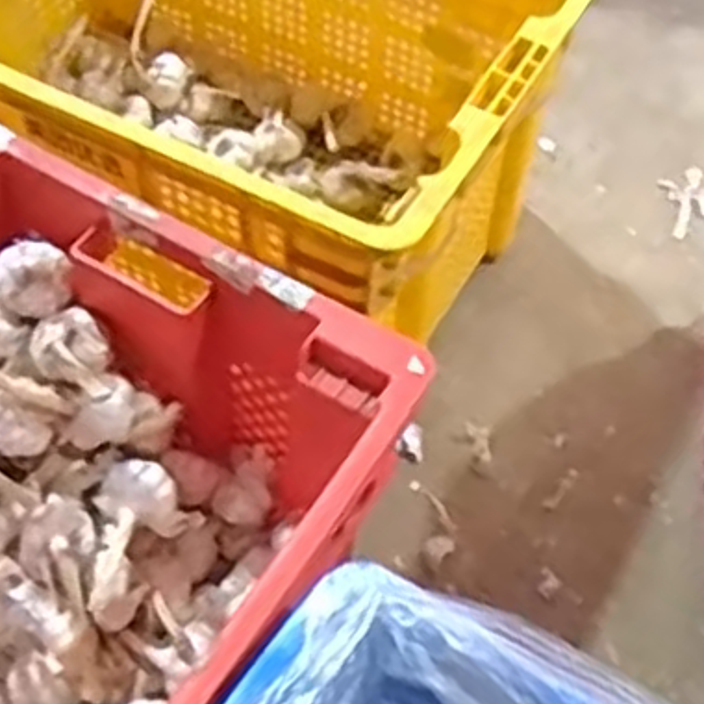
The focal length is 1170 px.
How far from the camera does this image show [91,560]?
31.37 inches

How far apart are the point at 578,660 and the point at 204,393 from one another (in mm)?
342

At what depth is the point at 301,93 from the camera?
1.246 meters

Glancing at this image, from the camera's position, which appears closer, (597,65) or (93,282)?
(93,282)

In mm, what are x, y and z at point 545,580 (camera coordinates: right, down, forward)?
(160, 188, 984)

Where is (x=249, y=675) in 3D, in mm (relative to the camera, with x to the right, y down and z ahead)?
(-52, 164, 615)

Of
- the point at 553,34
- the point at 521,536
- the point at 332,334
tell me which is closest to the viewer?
the point at 332,334

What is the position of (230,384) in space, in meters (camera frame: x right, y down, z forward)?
(-0.086, 0.022, 0.840)

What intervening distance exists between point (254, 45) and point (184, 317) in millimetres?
595

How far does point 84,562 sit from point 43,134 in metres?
0.325

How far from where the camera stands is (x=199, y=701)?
60.2 cm

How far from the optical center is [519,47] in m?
0.884

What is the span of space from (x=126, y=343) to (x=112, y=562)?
0.488 ft

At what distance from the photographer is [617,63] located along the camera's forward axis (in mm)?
1416

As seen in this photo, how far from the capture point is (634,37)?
1449 mm

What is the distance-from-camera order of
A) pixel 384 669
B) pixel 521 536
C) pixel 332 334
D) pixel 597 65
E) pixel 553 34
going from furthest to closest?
pixel 597 65 > pixel 521 536 > pixel 553 34 > pixel 332 334 > pixel 384 669

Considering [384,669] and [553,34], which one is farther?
[553,34]

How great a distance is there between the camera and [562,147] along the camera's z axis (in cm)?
127.7

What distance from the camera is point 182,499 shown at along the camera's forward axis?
0.851 meters

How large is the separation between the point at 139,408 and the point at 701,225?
680 millimetres

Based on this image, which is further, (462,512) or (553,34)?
(462,512)

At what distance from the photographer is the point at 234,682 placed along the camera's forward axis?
612mm

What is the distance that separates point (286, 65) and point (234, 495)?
0.584 meters
